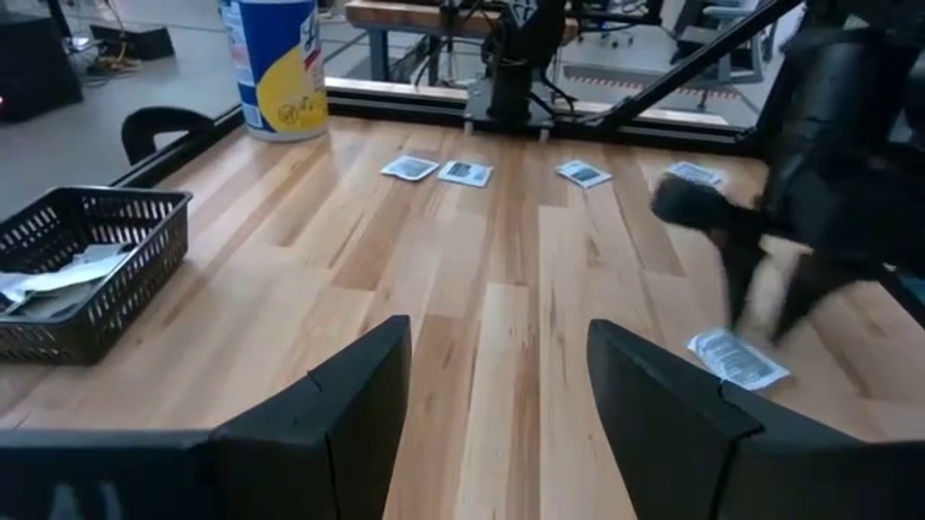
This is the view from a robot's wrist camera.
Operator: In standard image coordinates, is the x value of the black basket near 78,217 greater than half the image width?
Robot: no
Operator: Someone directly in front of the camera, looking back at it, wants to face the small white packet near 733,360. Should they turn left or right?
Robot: left
